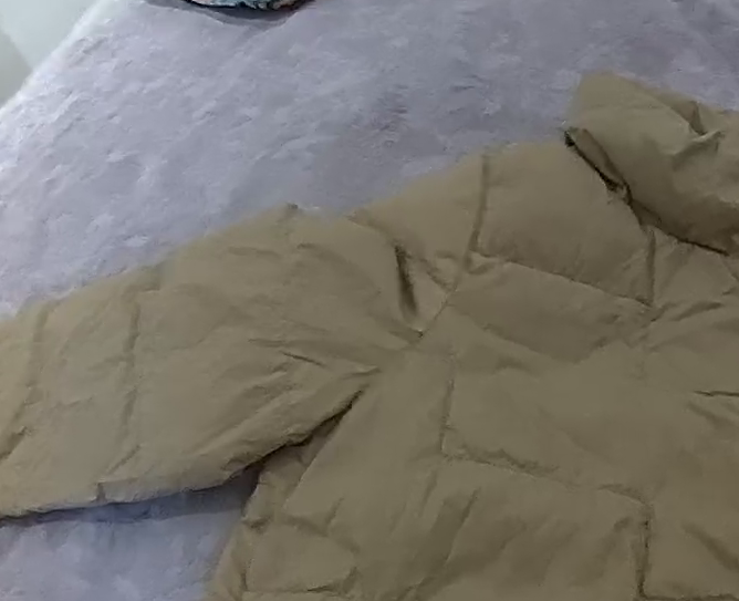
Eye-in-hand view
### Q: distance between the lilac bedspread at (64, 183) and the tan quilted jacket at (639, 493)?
0.529 meters

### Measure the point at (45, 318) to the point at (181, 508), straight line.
0.180 meters

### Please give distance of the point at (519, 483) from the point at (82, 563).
0.237 meters

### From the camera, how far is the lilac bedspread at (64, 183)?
0.566 meters

